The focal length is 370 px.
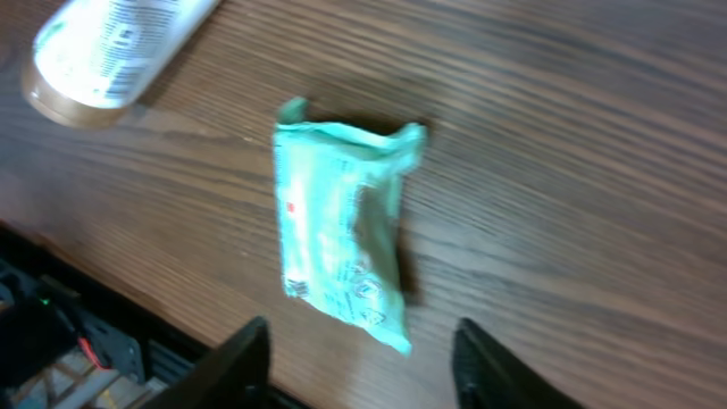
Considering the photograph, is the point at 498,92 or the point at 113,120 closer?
the point at 498,92

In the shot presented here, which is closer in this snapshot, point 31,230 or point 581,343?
point 581,343

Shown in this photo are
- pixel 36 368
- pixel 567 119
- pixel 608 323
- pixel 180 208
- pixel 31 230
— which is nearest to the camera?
pixel 567 119

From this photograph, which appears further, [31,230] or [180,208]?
[31,230]

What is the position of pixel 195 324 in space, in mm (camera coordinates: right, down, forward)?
(-139, 103, 311)

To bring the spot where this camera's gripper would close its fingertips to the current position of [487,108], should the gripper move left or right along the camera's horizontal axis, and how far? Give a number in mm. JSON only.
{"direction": "right", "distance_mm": 53}

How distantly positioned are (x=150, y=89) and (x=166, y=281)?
0.521 ft

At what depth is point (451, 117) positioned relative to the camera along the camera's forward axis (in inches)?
6.23

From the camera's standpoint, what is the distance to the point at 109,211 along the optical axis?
11.45 inches

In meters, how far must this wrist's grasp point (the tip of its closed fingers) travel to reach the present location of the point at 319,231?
0.08

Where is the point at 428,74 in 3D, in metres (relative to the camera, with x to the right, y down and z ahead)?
(0.029, -0.054, 0.154)

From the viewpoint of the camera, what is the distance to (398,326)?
0.19m

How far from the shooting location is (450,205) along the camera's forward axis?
6.90 inches

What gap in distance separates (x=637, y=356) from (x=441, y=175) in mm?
125

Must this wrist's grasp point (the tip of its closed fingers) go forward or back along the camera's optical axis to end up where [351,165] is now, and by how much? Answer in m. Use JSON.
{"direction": "forward", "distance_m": 0.054}

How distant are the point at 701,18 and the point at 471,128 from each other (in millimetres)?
77

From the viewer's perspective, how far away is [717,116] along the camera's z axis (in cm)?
12.4

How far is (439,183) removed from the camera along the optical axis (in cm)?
17.3

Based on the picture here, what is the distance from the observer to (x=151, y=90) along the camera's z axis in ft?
0.72

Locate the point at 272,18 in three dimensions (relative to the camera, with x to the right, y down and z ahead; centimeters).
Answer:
(-4.1, -8.6, 17.1)

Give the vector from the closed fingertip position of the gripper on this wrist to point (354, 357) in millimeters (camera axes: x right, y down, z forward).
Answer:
(-3, 70, 154)

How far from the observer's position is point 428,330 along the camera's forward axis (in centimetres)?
21.3

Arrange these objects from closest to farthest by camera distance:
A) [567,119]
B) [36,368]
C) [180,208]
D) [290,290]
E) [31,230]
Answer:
[567,119] → [290,290] → [180,208] → [36,368] → [31,230]

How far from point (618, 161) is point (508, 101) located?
0.05m

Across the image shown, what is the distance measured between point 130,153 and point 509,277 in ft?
0.83

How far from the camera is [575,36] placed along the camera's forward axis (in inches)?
5.11

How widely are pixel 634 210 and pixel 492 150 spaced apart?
0.196 feet
